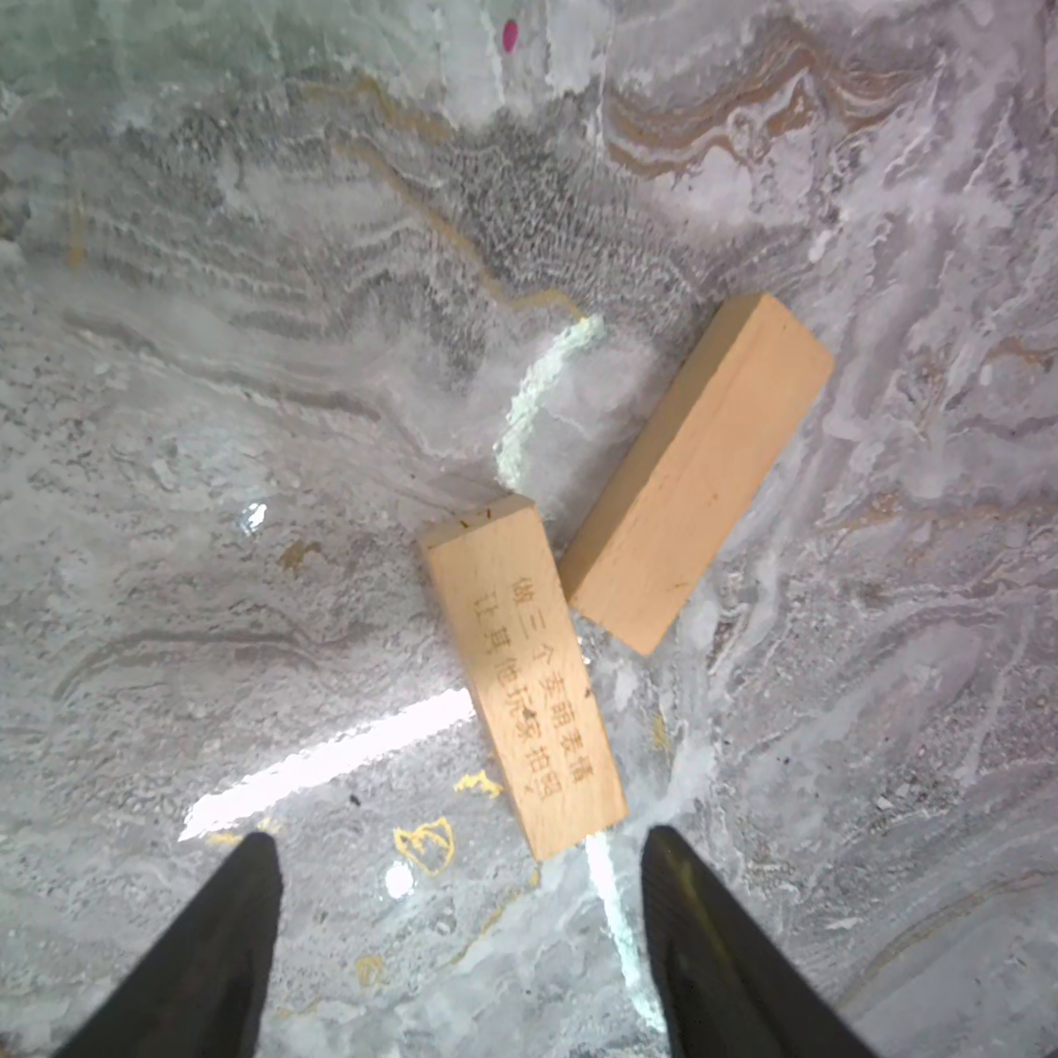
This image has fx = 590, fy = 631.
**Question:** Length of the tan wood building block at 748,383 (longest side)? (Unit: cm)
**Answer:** 7.4cm

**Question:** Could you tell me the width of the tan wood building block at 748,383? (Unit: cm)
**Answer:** 2.8cm

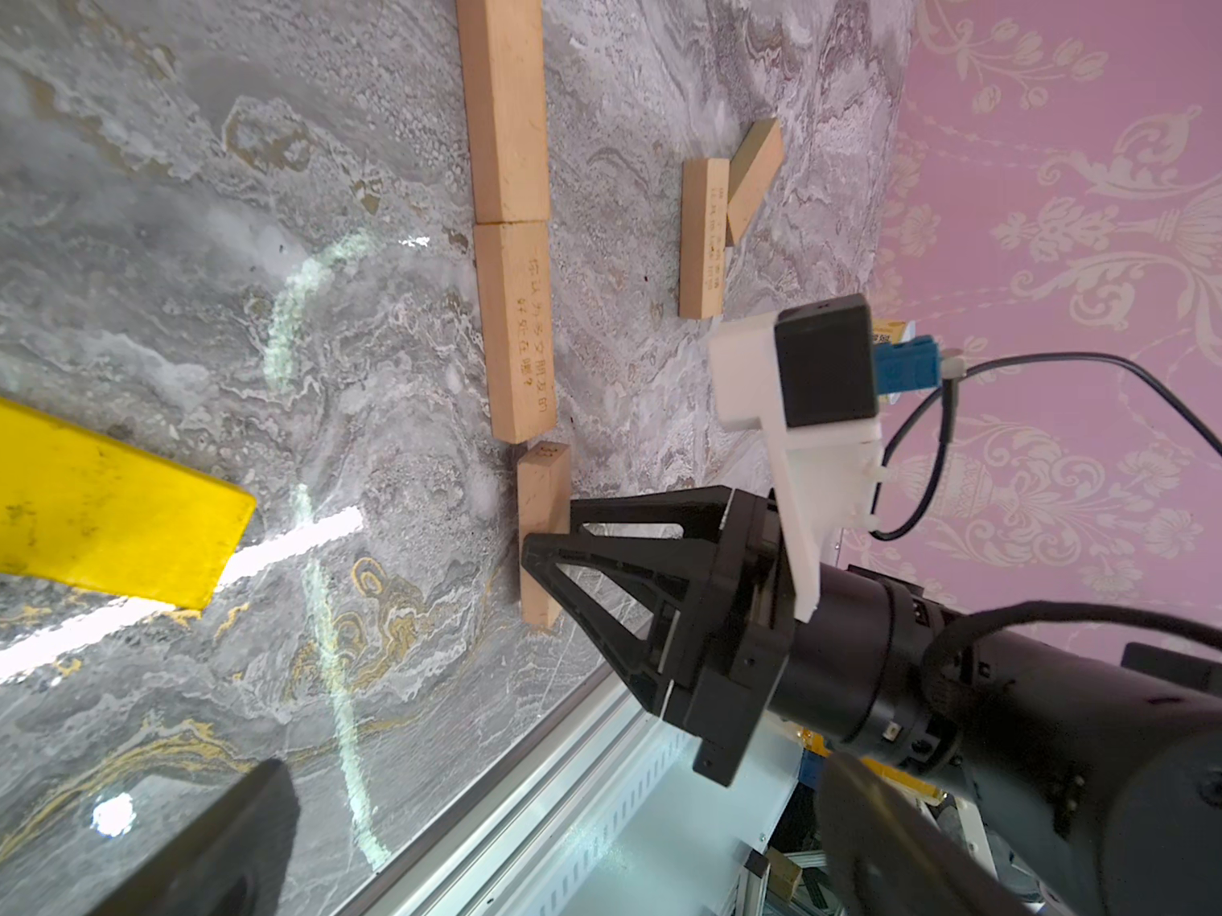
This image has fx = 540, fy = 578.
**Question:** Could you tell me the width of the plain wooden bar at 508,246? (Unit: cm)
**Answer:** 2.6cm

